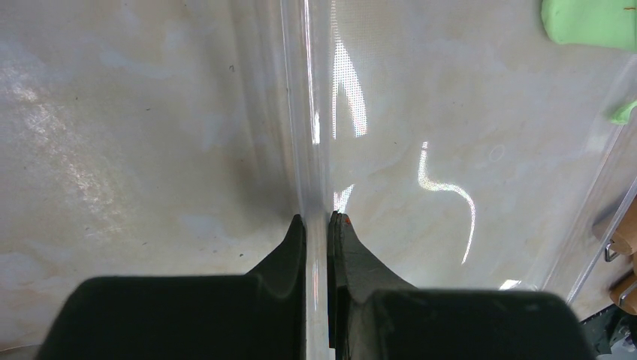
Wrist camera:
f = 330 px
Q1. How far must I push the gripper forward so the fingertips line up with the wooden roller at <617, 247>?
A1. Something like 4.7 cm.

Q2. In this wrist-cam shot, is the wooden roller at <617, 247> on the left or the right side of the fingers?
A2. Right, no doubt.

